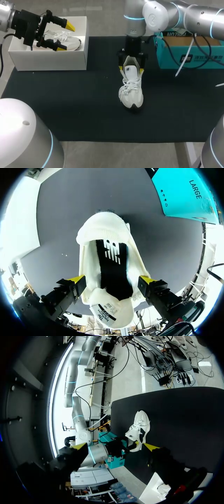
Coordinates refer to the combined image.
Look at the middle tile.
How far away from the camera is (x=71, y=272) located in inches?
7.61

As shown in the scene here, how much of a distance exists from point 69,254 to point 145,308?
1.363 ft

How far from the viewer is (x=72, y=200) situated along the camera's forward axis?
0.140 meters

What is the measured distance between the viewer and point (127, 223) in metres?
0.161

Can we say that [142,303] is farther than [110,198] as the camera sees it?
Yes

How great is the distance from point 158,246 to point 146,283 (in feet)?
0.462

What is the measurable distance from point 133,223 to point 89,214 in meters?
0.106

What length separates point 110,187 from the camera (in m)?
0.136

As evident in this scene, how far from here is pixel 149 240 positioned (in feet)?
0.573

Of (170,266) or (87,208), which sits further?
(170,266)

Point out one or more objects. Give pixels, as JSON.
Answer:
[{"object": "tongue", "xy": [110, 310]}, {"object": "insole", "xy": [112, 269]}]

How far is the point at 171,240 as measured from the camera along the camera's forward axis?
0.176 meters

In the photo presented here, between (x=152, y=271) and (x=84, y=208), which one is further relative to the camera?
(x=152, y=271)

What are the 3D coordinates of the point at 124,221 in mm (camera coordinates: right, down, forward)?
(28, -68, 161)

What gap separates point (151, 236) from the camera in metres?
0.171

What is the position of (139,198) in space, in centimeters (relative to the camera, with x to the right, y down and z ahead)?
(6.8, -13.0, 14.5)

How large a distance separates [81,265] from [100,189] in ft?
0.583

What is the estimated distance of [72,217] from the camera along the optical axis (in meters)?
0.154
